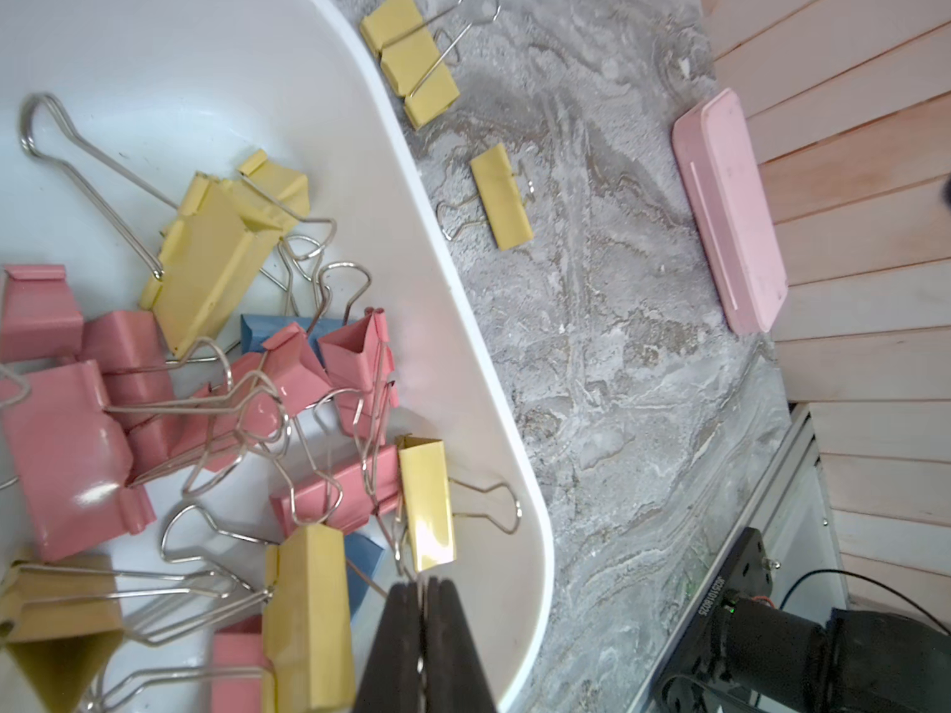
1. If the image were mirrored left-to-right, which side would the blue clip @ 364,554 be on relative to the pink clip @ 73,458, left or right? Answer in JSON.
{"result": "left"}
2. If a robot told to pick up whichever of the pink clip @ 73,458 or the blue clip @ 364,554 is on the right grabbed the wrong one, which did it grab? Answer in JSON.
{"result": "the pink clip"}
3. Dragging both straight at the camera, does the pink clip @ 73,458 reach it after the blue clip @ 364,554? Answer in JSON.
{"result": "no"}
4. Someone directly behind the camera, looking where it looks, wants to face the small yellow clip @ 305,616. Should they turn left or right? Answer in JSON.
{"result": "left"}
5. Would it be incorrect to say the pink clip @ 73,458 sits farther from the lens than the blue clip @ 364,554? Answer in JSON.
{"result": "yes"}
